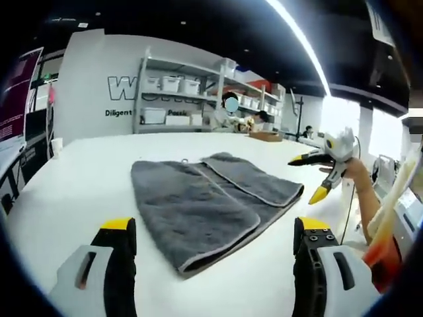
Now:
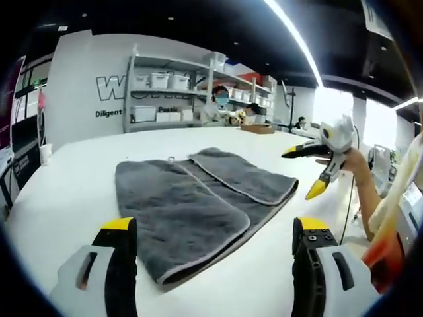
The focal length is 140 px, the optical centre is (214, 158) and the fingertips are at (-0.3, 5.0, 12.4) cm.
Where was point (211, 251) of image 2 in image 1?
[228, 243]
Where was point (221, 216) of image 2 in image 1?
[234, 214]
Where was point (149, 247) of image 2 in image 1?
[170, 239]
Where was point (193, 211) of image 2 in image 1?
[210, 208]
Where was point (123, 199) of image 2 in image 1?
[141, 195]
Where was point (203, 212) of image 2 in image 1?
[219, 210]
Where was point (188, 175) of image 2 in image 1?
[203, 176]
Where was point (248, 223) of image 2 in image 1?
[258, 220]
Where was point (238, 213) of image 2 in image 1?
[249, 212]
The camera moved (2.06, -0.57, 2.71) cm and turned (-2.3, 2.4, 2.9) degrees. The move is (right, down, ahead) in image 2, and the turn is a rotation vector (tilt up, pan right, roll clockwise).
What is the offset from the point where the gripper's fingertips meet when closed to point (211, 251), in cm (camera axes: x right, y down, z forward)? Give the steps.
Same point in image 1: (228, 243)
Lens distortion: too large to triangulate
Estimated depth ≈ 14.5 cm
Right of the camera ≈ -0.3 cm
Down from the camera ≈ 11.6 cm
From the fingertips = (right, down, depth) - fingertips = (-0.3, 11.6, 14.5) - (-0.3, 5.0, 12.4) = (0.0, 6.6, 2.1) cm
Would the fingertips close on that exact spot? no
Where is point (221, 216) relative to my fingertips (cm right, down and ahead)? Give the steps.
Same point in image 1: (234, 214)
Lens distortion: small
Corrected for the turn = (234, 214) rotated by (2.3, -2.4, -2.9) degrees = (230, 206)
Parallax in y = 206 - 216 = -10 px
Pixels from centre = 206 - 158 = 48 px
Depth = (focal length * move down - pixels from centre * move ahead) / parallax = (140 * (-0.57) - 48 * 2.71) / (-10) = (-79.8 - 130.08) / (-10) = -209.88 / (-10) = 21.0 cm
Right of the camera ≈ 1.1 cm
Down from the camera ≈ 9.4 cm
From the fingertips = (right, down, depth) - fingertips = (1.1, 9.4, 21.0) - (-0.3, 5.0, 12.4) = (1.4, 4.4, 8.6) cm
Would the fingertips close on that exact spot? no
